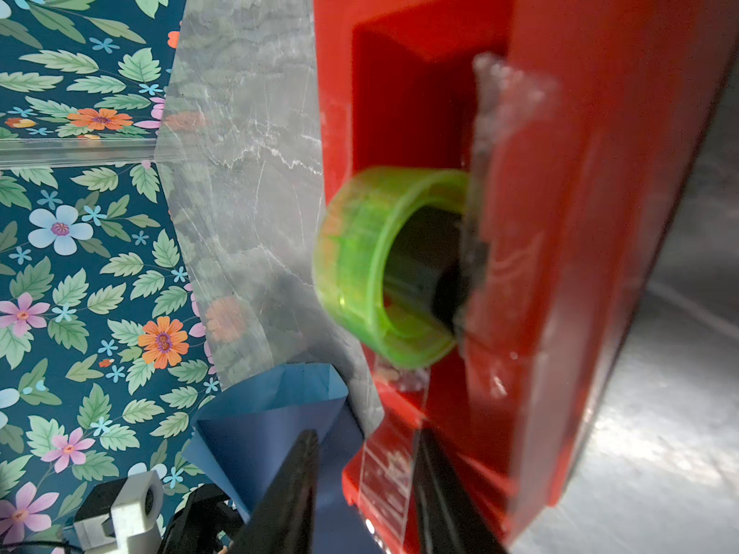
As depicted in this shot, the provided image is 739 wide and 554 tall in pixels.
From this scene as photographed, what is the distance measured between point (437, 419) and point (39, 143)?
79.8cm

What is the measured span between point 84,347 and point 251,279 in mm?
515

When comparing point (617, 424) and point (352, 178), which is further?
point (617, 424)

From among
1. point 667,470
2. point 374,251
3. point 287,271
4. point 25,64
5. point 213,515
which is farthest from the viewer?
point 25,64

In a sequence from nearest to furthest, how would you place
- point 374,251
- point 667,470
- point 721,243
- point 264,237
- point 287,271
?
point 374,251 → point 721,243 → point 667,470 → point 287,271 → point 264,237

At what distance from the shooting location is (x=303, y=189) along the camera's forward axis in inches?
8.24

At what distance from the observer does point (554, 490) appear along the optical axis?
0.104 meters

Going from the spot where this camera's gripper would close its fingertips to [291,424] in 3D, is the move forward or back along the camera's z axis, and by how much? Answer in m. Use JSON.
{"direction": "forward", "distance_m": 0.102}

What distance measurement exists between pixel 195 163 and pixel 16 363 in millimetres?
507

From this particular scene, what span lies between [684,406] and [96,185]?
852 mm

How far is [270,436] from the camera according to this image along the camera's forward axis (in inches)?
7.74

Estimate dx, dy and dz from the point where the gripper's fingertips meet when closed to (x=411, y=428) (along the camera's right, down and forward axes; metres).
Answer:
(0.016, -0.002, 0.005)

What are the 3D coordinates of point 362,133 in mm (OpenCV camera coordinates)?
(-1, -27, 62)

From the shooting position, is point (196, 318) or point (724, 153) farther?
point (196, 318)

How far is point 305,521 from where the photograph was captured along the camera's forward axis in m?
0.081

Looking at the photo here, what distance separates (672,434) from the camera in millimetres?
91

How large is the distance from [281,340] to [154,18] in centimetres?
37.4

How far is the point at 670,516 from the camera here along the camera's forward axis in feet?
0.319

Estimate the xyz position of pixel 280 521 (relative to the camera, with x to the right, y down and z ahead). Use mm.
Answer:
(-18, 45, 62)

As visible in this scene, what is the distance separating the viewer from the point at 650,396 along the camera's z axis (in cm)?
9.3

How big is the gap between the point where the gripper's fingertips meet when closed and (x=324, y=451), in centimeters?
12.7

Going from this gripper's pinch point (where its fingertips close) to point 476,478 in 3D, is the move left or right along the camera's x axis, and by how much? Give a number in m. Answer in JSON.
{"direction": "right", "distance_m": 0.029}

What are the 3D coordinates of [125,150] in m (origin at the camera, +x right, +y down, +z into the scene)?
(-0.502, -0.244, 0.619)

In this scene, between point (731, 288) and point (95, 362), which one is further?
point (95, 362)

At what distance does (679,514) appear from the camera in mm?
96

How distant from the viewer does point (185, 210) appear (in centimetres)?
50.9

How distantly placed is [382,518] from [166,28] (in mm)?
502
